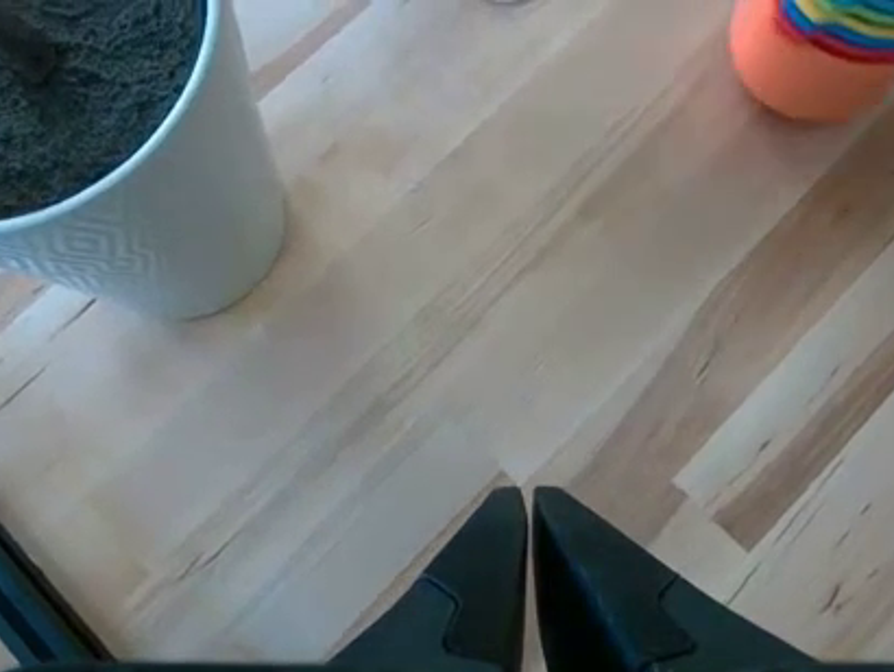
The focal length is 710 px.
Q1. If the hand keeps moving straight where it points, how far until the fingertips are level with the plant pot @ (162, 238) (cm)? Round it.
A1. About 14 cm

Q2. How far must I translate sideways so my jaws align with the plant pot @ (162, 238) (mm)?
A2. Left: 111 mm

